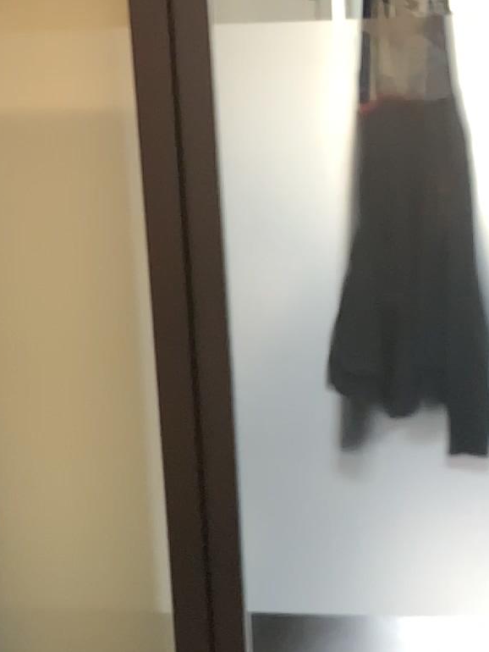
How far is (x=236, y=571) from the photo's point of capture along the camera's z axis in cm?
290

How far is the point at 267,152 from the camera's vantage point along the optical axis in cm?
276

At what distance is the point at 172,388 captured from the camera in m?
2.84

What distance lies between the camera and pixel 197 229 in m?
2.78

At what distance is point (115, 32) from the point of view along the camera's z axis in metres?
2.86

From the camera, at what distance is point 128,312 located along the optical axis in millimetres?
2941

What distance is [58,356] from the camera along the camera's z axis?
3021 mm
